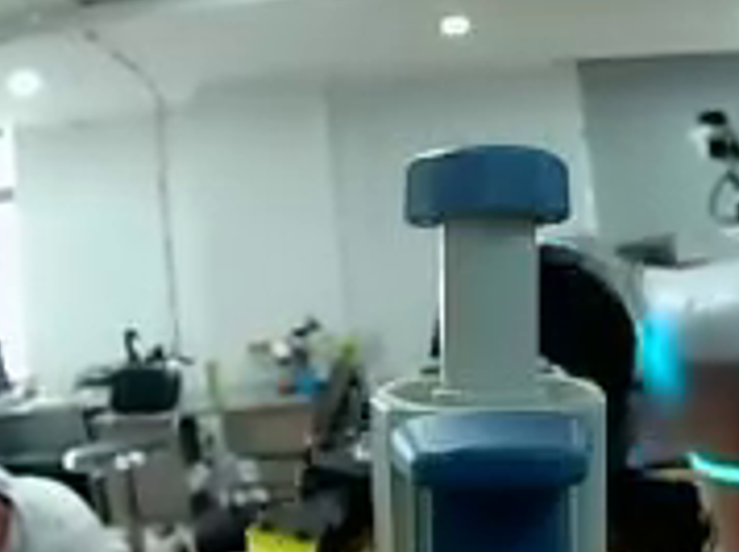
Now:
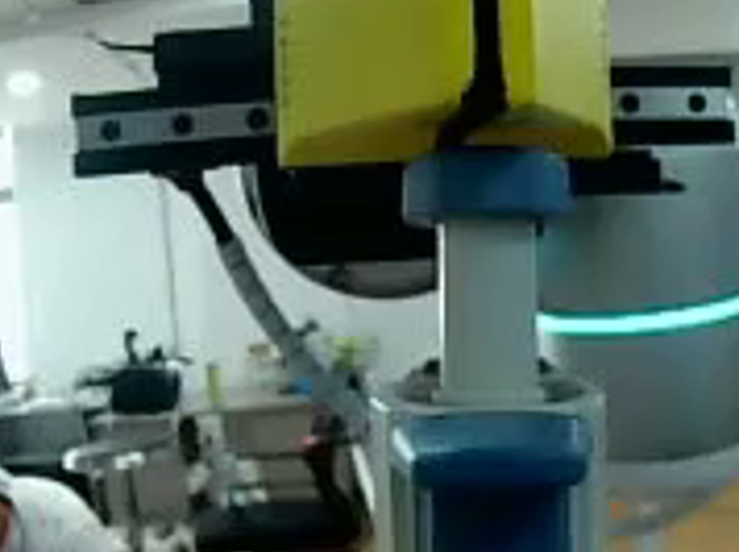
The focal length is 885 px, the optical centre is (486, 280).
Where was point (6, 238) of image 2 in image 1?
[7, 237]
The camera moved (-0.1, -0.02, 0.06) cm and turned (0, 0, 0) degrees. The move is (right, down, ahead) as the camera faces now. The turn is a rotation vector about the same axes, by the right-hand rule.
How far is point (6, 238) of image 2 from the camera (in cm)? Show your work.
Same point in image 1: (7, 237)
Lens distortion: too large to triangulate
Depth ≈ 501.5 cm
